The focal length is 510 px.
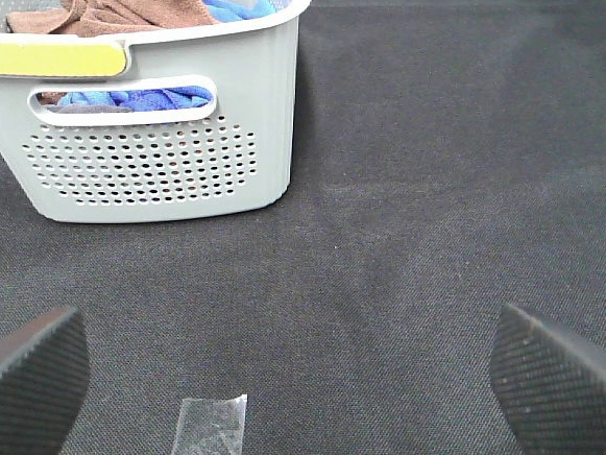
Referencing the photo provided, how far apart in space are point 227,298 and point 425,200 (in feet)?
0.652

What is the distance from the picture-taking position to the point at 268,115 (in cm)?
37.4

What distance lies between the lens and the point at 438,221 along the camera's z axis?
45.4cm

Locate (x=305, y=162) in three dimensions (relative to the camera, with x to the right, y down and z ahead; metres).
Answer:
(0.002, -0.064, 0.499)

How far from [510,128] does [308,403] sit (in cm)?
35.4

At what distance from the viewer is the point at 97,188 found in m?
0.408

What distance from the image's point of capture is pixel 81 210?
16.86 inches

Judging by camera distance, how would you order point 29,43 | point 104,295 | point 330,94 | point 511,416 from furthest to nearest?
point 330,94 → point 104,295 → point 29,43 → point 511,416

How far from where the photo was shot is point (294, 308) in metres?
0.398

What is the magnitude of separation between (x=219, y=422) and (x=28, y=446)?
262 mm

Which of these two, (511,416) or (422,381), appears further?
(422,381)

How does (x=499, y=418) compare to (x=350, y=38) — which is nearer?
(x=499, y=418)

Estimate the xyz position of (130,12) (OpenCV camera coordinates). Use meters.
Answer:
(-0.162, -0.203, 0.478)

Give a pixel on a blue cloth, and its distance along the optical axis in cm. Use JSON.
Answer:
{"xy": [237, 8], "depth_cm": 56.7}

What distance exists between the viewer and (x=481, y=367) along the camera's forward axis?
37.1 cm

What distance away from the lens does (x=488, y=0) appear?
70.1 centimetres

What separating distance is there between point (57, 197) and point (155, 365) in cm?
16.1

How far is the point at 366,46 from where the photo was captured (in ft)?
2.058
